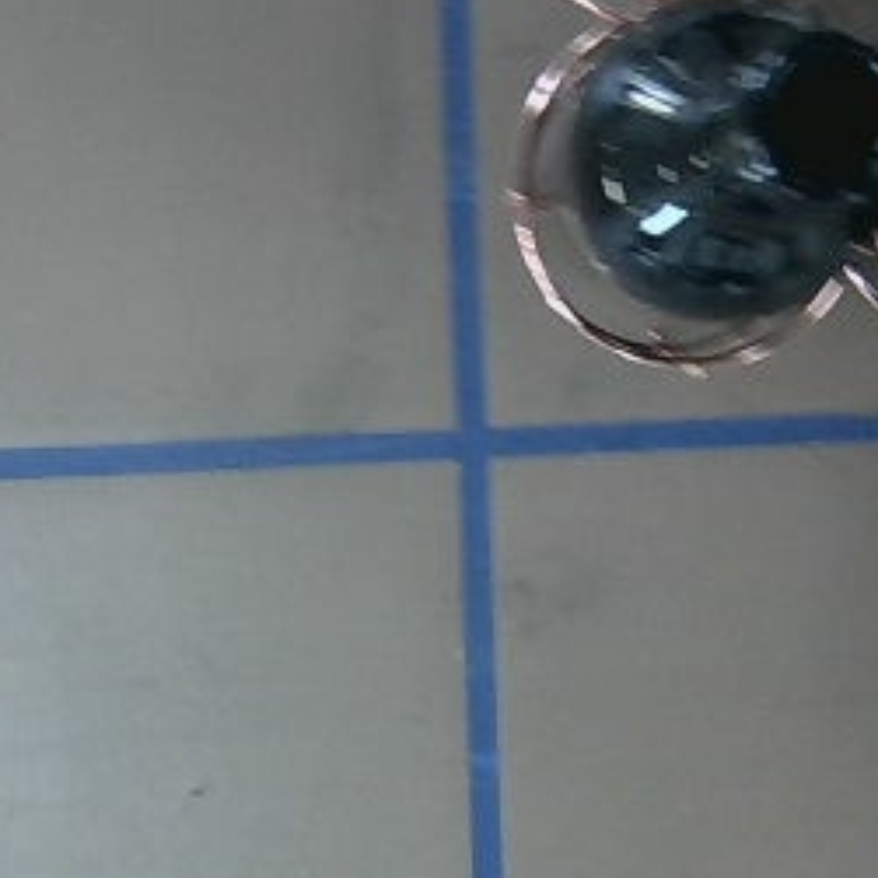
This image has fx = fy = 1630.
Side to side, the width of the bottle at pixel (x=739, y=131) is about 7 cm.
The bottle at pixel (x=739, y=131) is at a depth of 32 cm.
